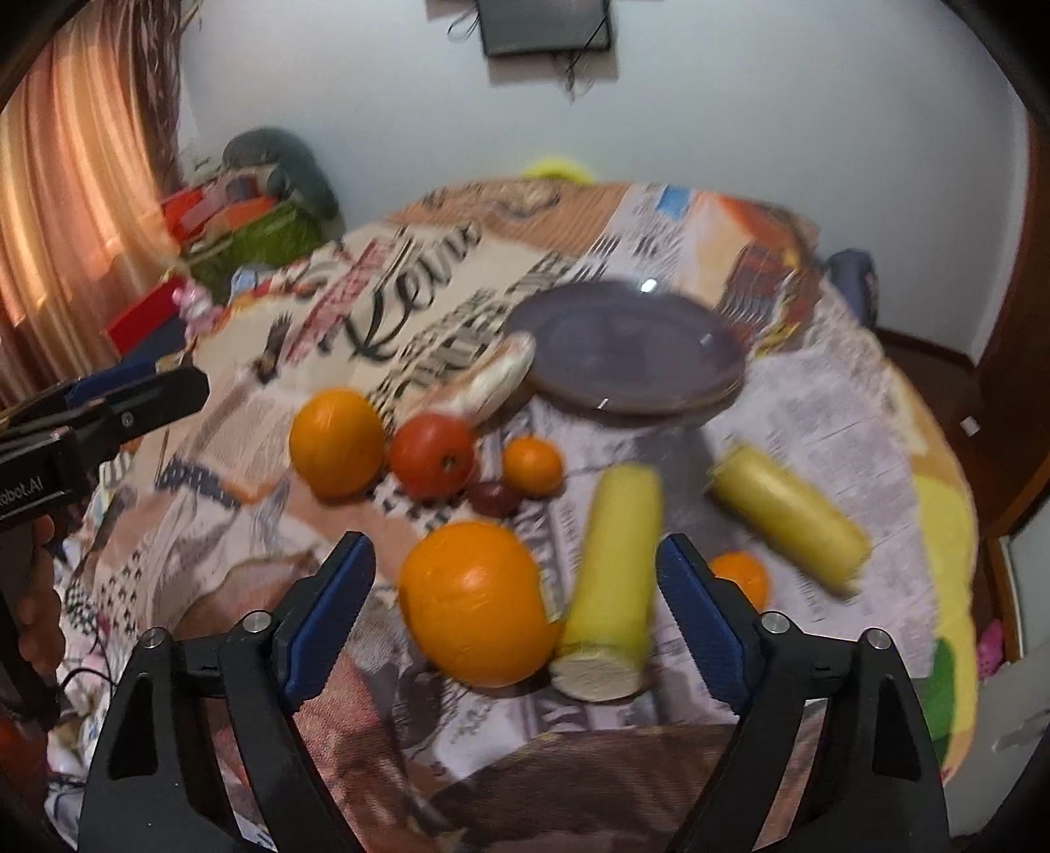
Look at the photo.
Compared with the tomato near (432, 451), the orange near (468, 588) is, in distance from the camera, closer.
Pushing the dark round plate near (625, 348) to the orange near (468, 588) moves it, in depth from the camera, closer
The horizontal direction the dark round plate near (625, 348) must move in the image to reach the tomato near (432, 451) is left.
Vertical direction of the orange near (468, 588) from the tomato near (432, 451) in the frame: down
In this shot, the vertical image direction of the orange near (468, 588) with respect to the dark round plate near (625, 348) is down.
